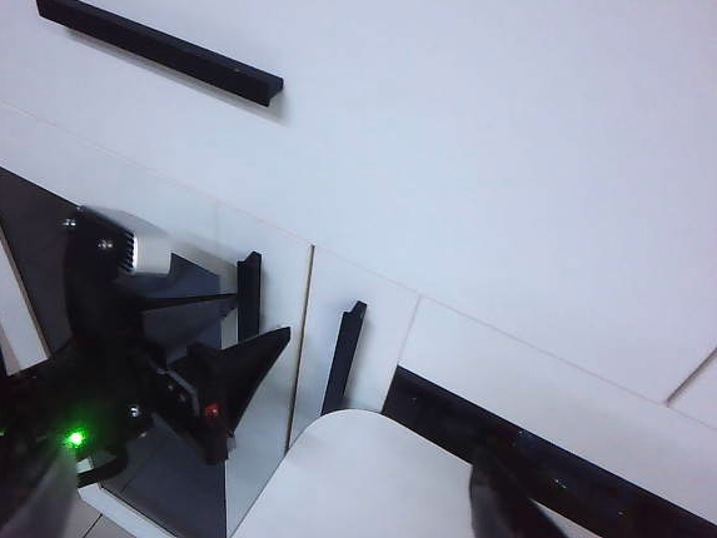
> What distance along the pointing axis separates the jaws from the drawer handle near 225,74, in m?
0.211
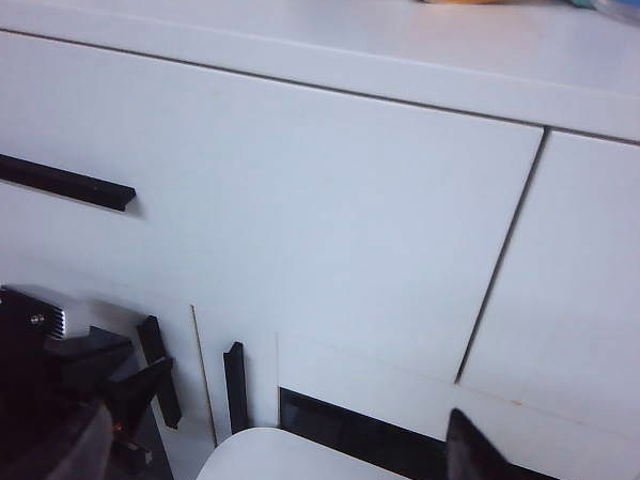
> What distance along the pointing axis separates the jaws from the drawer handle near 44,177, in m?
0.220
